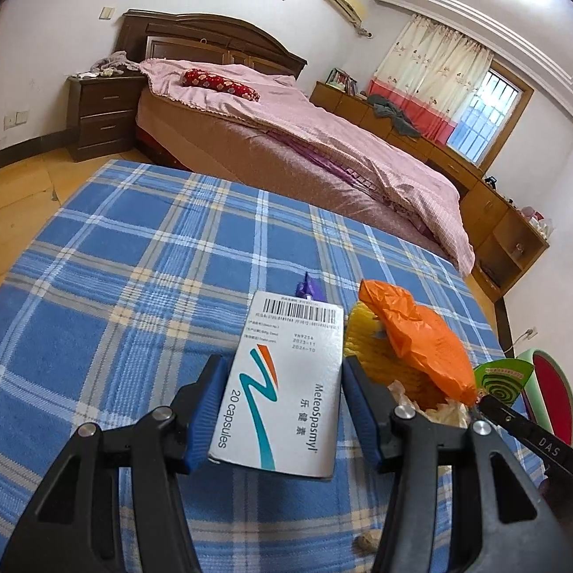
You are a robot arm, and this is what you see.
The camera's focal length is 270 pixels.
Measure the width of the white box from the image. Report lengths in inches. About 1.8in across.
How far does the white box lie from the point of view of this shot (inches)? The depth is 3.8in.
